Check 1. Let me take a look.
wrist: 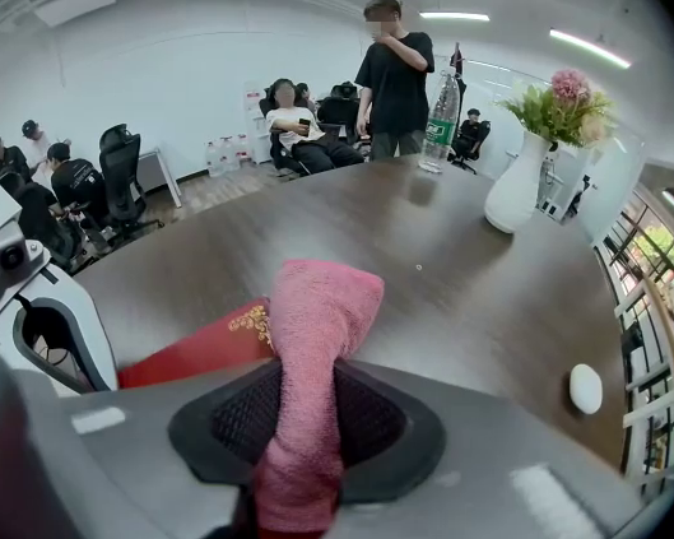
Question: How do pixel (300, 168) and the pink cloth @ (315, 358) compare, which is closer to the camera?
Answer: The pink cloth @ (315, 358)

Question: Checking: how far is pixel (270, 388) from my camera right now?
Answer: 8.0 cm

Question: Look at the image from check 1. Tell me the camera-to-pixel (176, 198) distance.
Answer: 161.4 cm

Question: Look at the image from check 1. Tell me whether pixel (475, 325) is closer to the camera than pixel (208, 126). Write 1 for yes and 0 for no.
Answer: 1

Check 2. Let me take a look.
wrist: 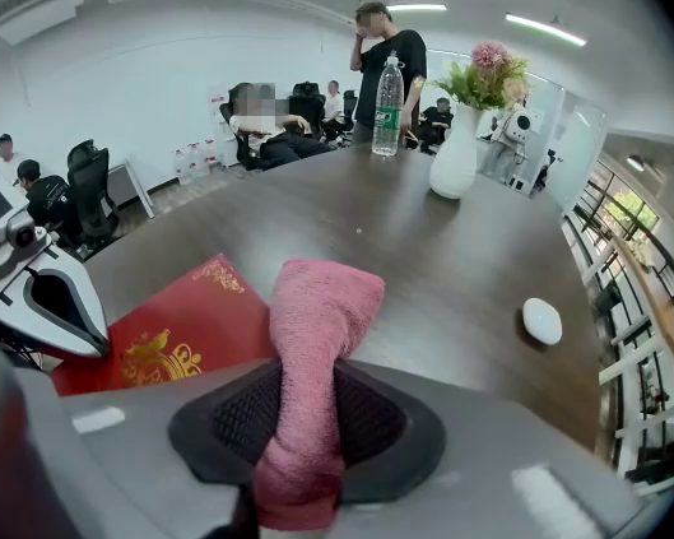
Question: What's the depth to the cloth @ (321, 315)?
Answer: 10.6 cm

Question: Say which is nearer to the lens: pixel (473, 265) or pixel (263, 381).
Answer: Pixel (263, 381)

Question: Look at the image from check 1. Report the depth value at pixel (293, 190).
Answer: 38.8 cm

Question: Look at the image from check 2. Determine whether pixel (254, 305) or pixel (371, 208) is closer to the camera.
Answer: Pixel (254, 305)

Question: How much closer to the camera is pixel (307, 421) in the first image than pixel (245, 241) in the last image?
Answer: 17.9 cm

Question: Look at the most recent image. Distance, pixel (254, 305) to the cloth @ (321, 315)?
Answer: 6.2 cm

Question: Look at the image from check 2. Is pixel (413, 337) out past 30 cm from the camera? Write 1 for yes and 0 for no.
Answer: 0

